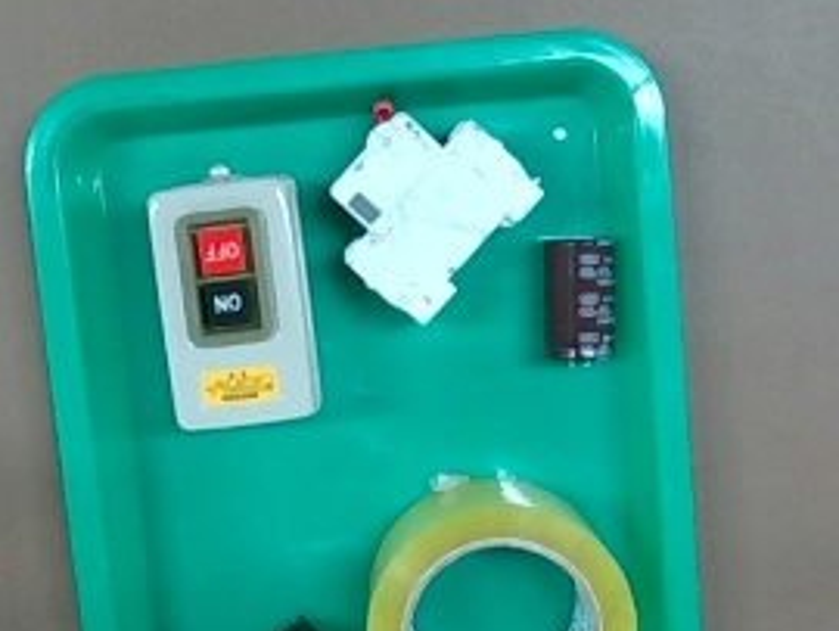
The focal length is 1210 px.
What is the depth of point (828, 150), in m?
0.51
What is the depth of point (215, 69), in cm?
49.1
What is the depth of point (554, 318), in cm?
50.5
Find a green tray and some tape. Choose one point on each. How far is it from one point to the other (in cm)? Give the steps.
Green tray: at (128, 529), depth ≈ 52.4 cm
Tape: at (508, 620), depth ≈ 54.1 cm
Gap in the image plane ≈ 17.2 cm
Depth gap = 54.1 - 52.4 = 1.7 cm
Distance = √(gap in the image plane² + depth gap²) = √(17.2² + 1.7²) = 17.3 cm
